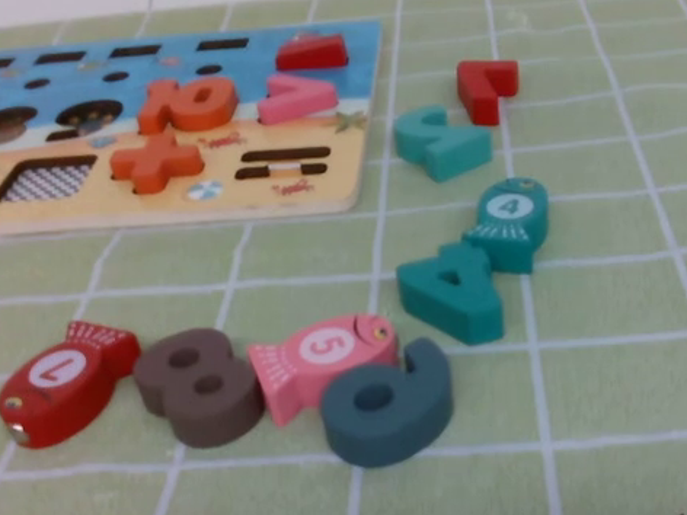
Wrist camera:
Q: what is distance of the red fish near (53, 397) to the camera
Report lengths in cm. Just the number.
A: 23.5
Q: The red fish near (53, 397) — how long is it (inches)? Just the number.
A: 1.6
